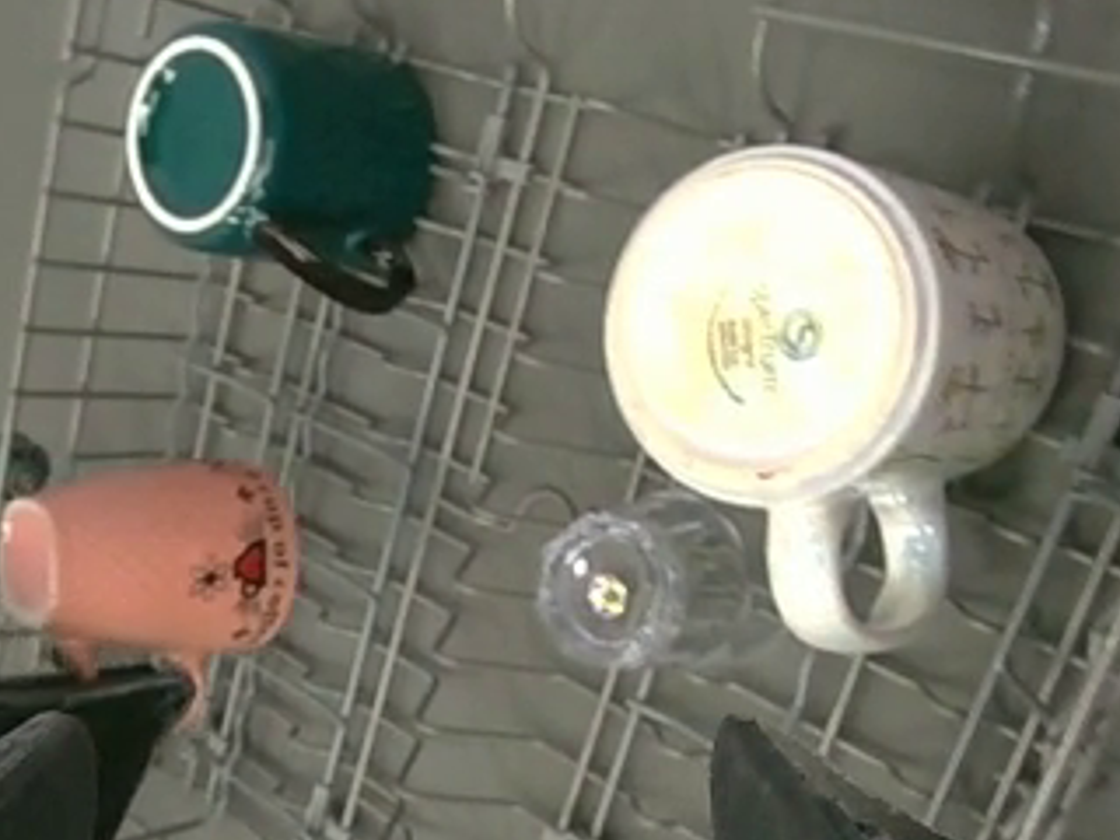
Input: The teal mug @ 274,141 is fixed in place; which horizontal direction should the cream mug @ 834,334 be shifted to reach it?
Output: left
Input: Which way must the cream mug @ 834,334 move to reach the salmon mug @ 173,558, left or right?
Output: left
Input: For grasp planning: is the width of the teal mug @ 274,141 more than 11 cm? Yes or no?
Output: no
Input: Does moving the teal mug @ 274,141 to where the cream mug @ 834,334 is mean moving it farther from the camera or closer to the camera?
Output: closer
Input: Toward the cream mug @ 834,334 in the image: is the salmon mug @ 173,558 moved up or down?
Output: up
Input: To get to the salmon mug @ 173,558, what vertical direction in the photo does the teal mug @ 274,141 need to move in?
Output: down
